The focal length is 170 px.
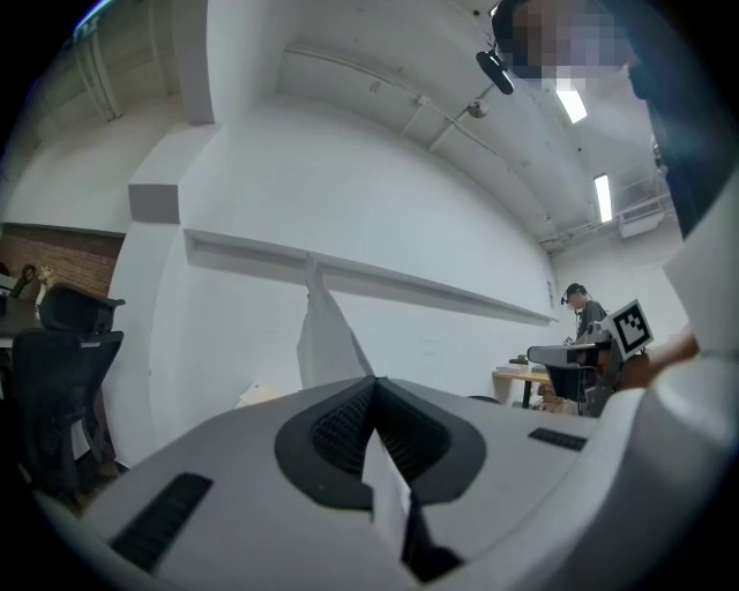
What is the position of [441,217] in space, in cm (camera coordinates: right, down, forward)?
(61.7, -67.0, 138.3)

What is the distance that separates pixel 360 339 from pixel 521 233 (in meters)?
3.221

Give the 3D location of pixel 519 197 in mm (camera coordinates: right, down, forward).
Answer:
(2258, -1473, 1972)

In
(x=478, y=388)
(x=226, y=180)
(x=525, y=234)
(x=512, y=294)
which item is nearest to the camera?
(x=226, y=180)

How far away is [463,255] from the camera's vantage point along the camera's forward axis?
141.3 cm

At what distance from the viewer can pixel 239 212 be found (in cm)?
74.1

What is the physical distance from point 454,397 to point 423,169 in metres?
1.924

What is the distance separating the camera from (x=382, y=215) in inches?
43.89

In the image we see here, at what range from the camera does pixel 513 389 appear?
174.3cm

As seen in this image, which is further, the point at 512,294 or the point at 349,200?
the point at 512,294

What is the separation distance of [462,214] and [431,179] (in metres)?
0.465

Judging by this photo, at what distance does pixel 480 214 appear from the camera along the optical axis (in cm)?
174.6

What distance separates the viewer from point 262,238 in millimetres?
778

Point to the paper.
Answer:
(327, 339)

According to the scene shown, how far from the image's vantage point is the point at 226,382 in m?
0.713

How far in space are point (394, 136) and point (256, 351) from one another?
2.151 m

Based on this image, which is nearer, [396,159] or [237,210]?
[237,210]

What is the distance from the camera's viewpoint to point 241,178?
0.762 meters
